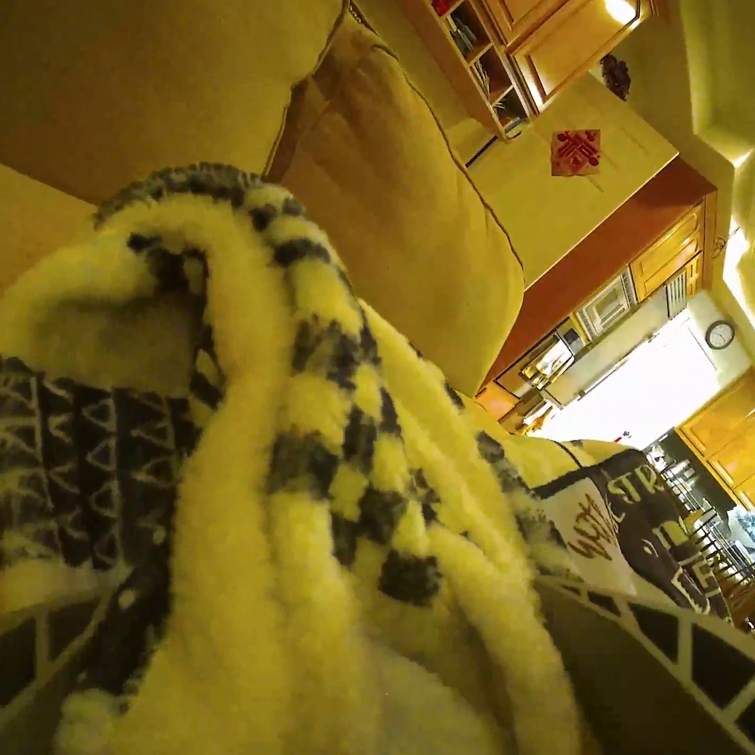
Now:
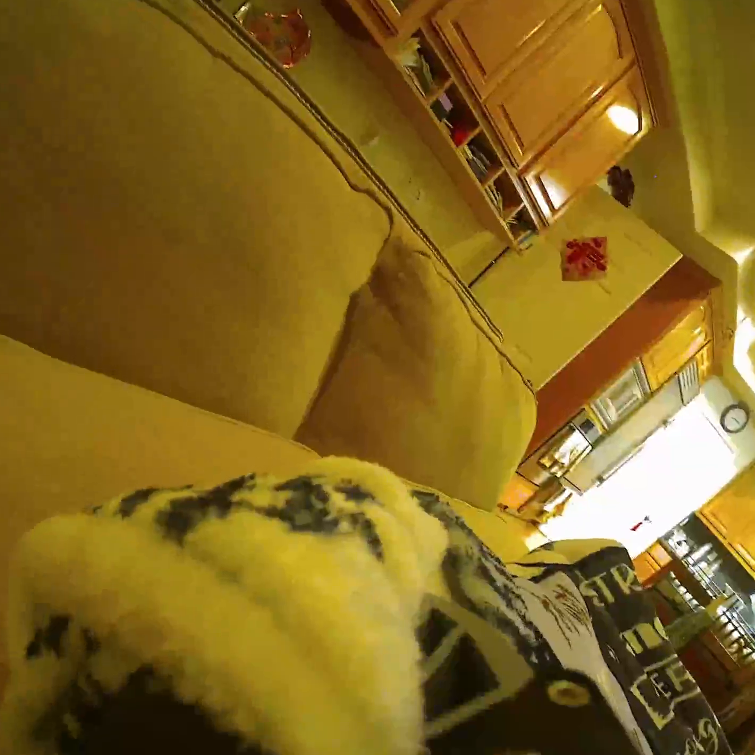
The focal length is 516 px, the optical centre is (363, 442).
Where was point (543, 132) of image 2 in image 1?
[534, 8]
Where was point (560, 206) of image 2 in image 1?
[551, 93]
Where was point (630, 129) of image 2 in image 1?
[627, 17]
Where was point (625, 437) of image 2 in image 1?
[608, 350]
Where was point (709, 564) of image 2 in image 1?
[685, 480]
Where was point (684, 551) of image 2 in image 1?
[661, 466]
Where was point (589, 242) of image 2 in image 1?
[582, 134]
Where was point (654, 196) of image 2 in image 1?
[650, 91]
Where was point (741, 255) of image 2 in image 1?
[738, 160]
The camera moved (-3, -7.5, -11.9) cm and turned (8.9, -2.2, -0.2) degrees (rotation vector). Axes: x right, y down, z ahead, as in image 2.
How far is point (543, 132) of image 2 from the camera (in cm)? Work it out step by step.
In image 1: (534, 8)
Lens distortion: too large to triangulate
Depth by eye ≈ 218.8 cm
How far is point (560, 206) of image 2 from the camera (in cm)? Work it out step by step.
In image 1: (551, 93)
Lens distortion: too large to triangulate
Depth by eye ≈ 262.3 cm
